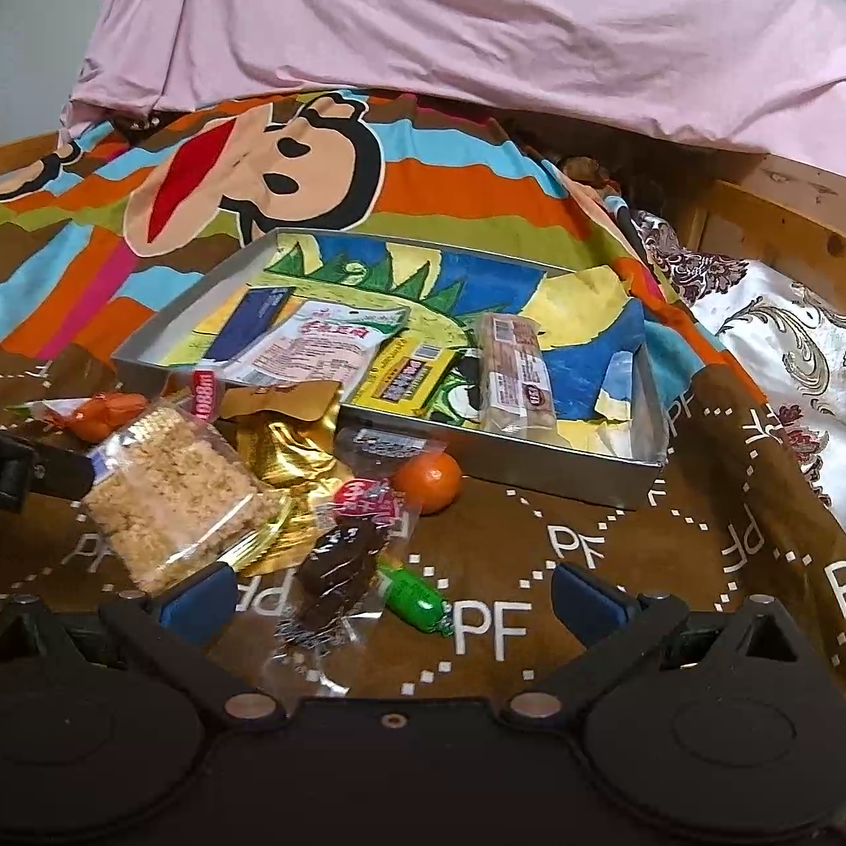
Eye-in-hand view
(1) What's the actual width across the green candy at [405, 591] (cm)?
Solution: ~1.8 centimeters.
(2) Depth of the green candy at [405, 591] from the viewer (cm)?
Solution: ~19.2 centimeters.
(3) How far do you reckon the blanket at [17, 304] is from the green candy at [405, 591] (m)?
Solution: ~0.418 meters.
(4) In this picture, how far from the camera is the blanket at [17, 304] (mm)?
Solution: ~330 millimeters.
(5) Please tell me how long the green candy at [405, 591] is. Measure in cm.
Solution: ~4.0 centimeters.
